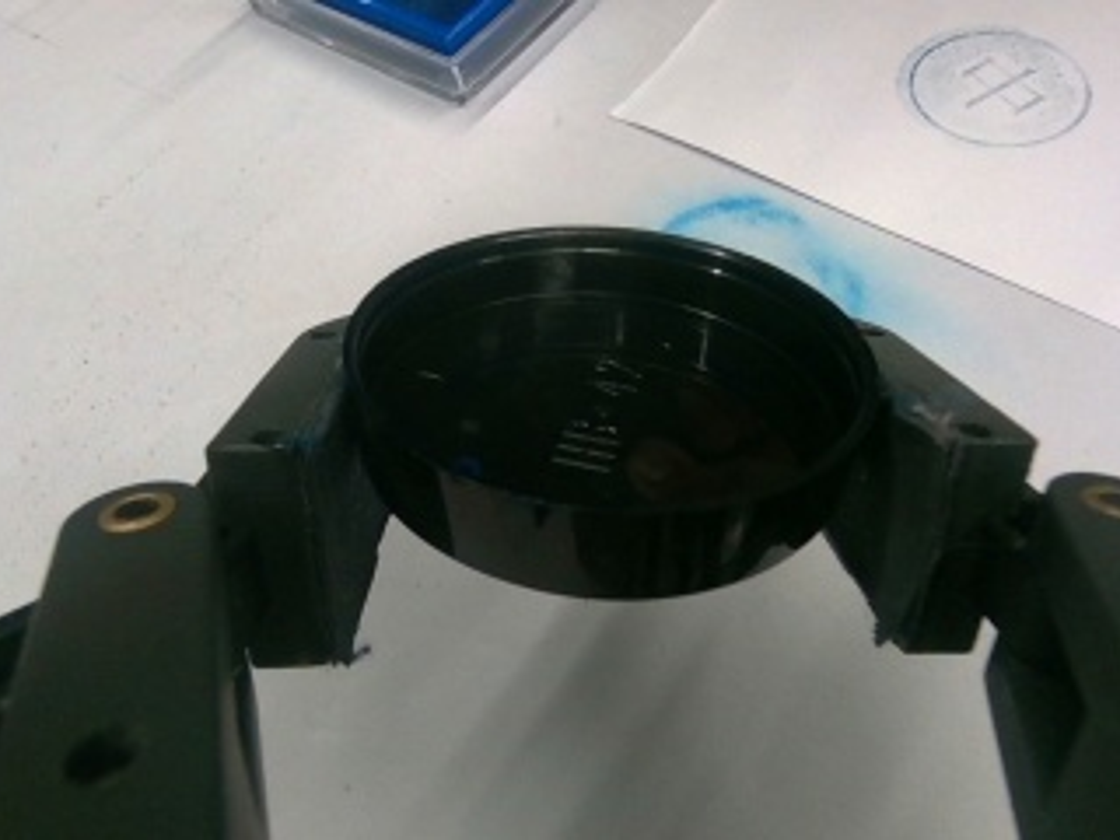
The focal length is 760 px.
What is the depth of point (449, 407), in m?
0.086
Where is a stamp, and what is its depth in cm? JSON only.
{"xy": [992, 85], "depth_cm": 18.0}
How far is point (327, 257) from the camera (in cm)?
18.1
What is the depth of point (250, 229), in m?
0.189
